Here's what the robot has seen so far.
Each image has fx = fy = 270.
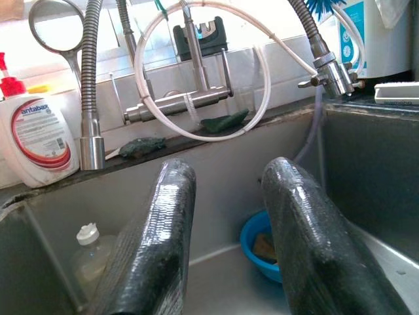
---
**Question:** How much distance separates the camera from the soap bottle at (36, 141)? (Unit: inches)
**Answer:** 14.5 inches

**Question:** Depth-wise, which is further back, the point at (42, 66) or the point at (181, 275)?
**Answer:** the point at (42, 66)

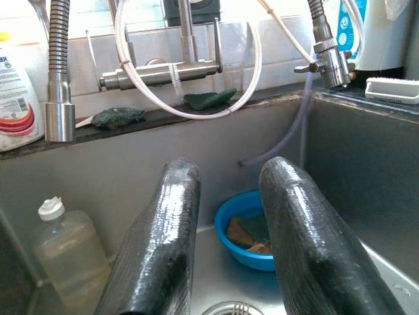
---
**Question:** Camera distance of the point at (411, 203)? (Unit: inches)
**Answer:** 12.6 inches

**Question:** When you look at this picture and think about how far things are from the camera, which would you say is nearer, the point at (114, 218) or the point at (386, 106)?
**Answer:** the point at (386, 106)

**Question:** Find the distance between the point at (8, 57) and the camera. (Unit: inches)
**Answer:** 12.9 inches

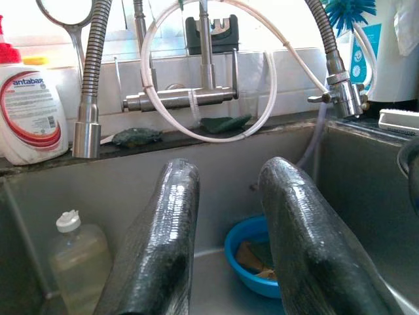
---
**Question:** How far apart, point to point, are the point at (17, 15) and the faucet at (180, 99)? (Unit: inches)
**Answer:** 12.2 inches

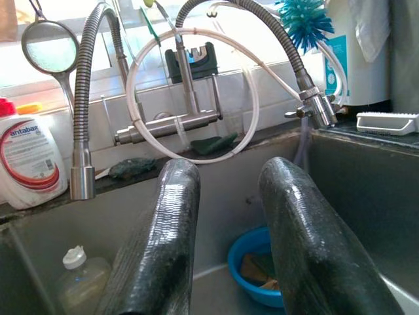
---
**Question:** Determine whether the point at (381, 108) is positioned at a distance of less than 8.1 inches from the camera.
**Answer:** nope

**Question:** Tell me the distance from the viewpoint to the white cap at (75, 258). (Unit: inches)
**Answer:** 13.8 inches

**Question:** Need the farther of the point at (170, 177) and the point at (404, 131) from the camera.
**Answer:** the point at (404, 131)

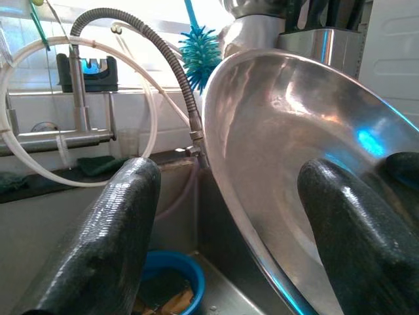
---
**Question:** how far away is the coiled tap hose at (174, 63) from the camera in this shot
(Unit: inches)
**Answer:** 12.9 inches

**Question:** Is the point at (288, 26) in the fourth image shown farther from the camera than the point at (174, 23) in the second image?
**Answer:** nope

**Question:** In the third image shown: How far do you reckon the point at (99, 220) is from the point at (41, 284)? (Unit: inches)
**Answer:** 5.2 inches

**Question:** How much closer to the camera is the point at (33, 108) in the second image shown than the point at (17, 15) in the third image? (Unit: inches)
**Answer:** 2.8 inches

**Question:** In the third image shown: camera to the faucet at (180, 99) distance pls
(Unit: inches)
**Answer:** 15.5 inches

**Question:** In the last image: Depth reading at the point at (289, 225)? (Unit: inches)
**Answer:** 4.9 inches

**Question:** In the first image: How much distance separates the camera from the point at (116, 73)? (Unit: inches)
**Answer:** 17.2 inches

